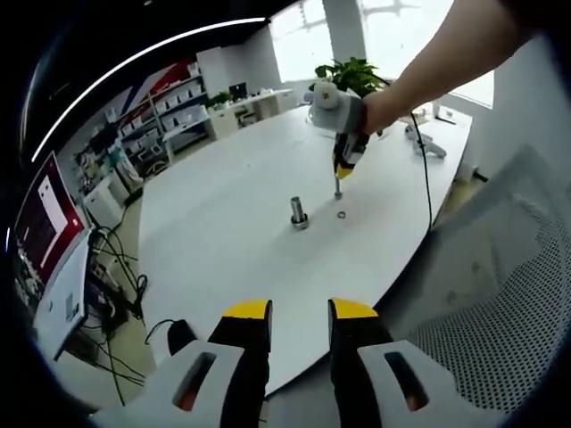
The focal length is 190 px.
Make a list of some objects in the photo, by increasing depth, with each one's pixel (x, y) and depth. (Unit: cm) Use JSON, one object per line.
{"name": "metal bolt", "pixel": [300, 219], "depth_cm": 37.6}
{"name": "white desk", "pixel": [253, 213], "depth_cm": 45.4}
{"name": "green potted plant", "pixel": [357, 75], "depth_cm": 75.0}
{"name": "white cabinet", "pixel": [222, 123], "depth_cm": 265.5}
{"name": "green potted plant", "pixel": [224, 96], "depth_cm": 276.4}
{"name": "white cabinet", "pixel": [287, 101], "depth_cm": 306.7}
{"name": "computer monitor", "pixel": [239, 91], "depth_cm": 314.5}

